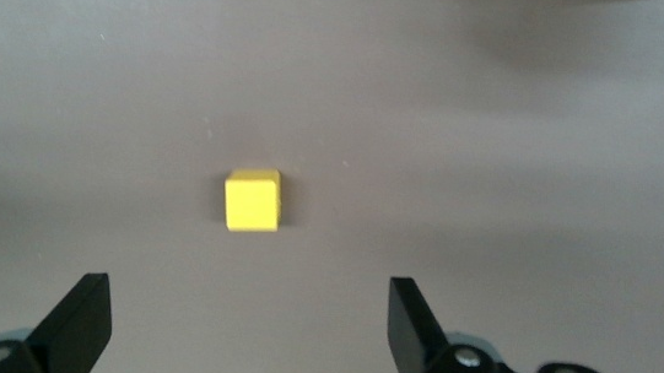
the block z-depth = 0.465m.
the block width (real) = 0.053m.
